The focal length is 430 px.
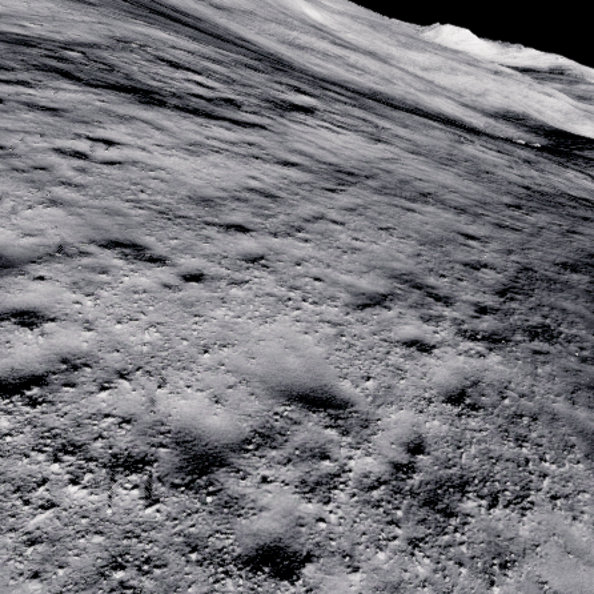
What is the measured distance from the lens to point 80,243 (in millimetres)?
6829

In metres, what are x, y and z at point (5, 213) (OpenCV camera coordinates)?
(-4.73, -1.39, 6.92)

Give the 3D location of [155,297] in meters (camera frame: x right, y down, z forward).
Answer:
(-2.09, -0.02, 6.40)

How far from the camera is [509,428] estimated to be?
645cm

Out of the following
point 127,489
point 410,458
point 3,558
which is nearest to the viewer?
point 3,558

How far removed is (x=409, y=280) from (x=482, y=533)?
16.0 ft

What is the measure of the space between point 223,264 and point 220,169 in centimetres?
398

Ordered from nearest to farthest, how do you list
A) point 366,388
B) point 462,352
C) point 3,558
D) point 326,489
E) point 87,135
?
point 3,558 → point 326,489 → point 366,388 → point 462,352 → point 87,135

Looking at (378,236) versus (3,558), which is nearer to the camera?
(3,558)

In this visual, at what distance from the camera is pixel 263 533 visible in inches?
177

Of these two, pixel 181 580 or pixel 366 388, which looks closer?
pixel 181 580

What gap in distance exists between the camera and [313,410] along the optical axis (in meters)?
5.73

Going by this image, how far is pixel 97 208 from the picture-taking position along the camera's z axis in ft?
25.1

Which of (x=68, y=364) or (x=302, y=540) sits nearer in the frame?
(x=302, y=540)

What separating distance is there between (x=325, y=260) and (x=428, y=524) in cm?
490

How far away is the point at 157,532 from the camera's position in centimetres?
426

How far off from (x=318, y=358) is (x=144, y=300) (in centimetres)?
270

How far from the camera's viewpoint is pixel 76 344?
5455 mm

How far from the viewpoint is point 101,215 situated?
7.53 m

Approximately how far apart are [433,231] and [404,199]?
1888mm

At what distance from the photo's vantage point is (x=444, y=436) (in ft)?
19.9

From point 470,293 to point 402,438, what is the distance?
465cm

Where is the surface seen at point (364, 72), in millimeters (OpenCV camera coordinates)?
(11542, -38494, 68823)
